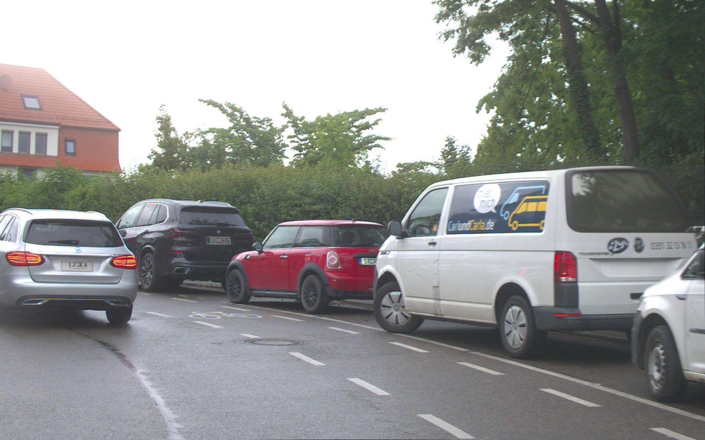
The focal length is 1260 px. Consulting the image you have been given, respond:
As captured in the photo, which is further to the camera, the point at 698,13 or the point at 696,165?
the point at 696,165

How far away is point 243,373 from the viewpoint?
1208cm

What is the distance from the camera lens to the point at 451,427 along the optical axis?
30.7 feet

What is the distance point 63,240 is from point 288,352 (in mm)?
3149

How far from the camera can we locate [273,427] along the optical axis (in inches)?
356

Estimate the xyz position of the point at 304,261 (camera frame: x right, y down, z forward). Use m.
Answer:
(-0.70, 0.71, 19.42)

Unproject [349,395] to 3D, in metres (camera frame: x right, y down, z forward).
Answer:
(-0.01, 1.55, 10.91)

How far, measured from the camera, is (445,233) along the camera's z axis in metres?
14.8

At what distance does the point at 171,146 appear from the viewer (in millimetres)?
37800

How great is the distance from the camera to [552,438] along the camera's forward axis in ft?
29.2

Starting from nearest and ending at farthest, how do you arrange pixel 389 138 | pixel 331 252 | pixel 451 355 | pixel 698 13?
pixel 451 355 → pixel 698 13 → pixel 331 252 → pixel 389 138

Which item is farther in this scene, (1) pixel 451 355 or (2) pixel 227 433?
(1) pixel 451 355

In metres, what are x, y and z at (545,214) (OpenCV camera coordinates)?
(2.01, -0.01, 12.97)

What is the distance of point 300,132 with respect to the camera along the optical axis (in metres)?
38.9

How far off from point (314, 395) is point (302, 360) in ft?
8.31

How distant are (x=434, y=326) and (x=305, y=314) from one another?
490 cm

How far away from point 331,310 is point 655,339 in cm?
872

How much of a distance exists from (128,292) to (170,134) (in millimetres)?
21942

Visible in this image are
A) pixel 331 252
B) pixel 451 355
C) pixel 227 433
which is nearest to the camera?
pixel 227 433

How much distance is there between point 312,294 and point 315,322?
752 millimetres

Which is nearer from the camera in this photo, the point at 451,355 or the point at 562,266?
the point at 562,266

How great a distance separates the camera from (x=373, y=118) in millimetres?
36772

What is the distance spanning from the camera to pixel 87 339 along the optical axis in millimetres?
14851
